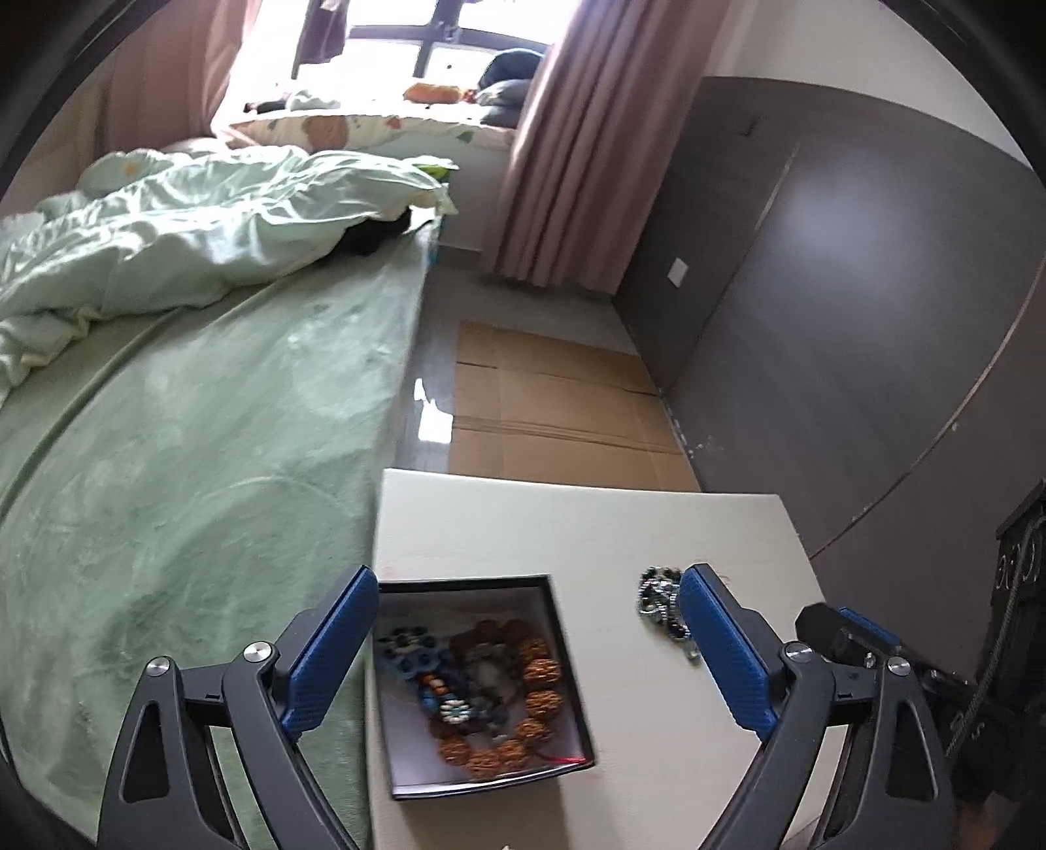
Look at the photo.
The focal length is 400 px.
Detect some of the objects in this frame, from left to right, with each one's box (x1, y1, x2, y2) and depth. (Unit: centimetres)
1. black open box: [373, 576, 596, 800], 15.8 cm
2. flattened brown cardboard: [450, 322, 700, 492], 108.8 cm
3. gray pillow: [480, 106, 522, 129], 112.7 cm
4. silver black bead bracelet: [637, 567, 700, 664], 29.0 cm

